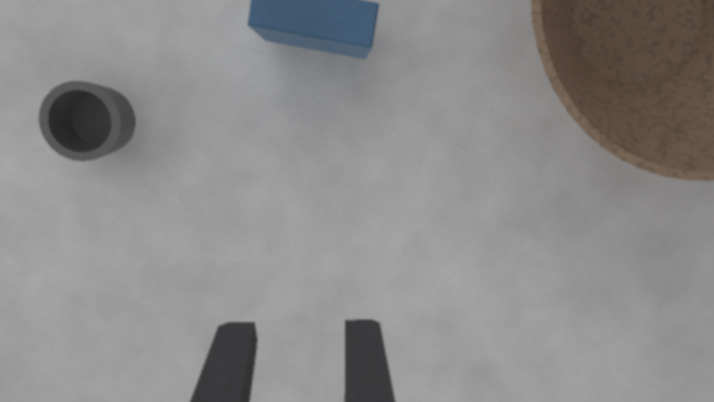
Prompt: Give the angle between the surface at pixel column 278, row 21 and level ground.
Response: 1°

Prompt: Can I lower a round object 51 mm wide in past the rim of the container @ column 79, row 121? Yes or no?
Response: No

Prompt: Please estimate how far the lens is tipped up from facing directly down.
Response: 9°

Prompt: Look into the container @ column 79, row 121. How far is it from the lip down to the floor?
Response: 22 mm

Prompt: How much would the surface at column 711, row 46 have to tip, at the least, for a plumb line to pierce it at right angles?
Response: 61°

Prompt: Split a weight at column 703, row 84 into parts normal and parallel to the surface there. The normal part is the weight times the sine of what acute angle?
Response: 29°

